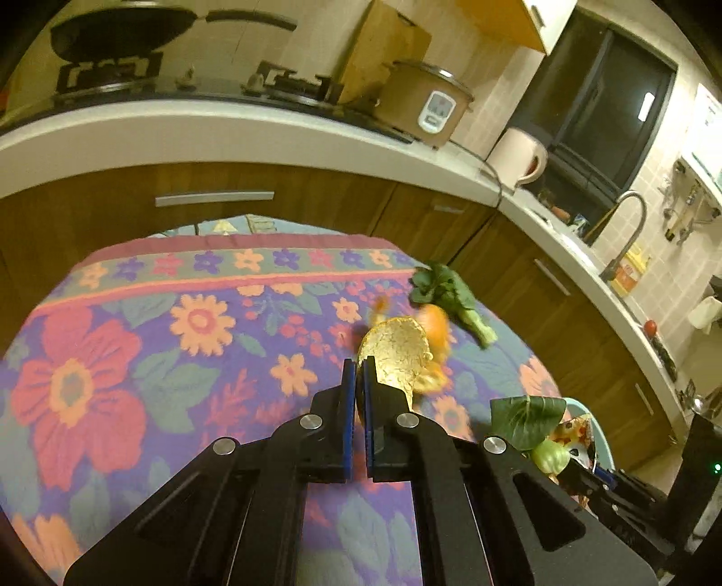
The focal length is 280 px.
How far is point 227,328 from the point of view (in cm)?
18.5

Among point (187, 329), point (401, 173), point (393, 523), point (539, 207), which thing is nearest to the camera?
point (393, 523)

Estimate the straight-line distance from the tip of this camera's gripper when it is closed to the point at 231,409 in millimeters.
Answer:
87

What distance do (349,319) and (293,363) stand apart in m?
0.069

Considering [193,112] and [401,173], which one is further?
[401,173]

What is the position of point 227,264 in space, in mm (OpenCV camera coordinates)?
(-120, -31, 227)

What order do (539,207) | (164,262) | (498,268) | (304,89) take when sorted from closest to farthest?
(164,262), (304,89), (498,268), (539,207)

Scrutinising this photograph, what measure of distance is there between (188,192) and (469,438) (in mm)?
360

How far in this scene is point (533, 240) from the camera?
2.203 feet

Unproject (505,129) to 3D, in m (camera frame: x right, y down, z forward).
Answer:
(0.748, -0.880, 1.097)

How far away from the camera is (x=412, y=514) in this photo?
137mm

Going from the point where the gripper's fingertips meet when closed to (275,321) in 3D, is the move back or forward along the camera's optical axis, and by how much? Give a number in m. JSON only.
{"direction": "forward", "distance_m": 0.077}

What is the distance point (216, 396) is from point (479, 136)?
136.8 centimetres

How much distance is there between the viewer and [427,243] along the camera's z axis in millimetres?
675

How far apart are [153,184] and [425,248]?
0.615 m

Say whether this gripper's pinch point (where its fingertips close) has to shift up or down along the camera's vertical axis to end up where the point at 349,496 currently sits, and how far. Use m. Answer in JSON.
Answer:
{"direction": "down", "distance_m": 0.083}

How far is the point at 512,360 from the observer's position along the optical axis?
0.290m

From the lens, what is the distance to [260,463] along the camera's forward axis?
2.48 inches

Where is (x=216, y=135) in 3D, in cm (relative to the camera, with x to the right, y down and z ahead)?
(-14.0, -15.8, 20.9)

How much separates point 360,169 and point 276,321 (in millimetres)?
258

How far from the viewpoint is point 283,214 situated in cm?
34.9

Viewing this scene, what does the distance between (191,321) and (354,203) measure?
1.053 feet

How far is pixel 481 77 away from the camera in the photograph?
0.868 m

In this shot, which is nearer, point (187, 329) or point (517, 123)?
point (187, 329)

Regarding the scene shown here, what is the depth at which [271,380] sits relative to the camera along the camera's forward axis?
0.172 m

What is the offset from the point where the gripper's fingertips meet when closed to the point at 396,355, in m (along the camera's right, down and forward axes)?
(0.018, -0.005, 0.009)

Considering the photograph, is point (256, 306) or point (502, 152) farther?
point (502, 152)
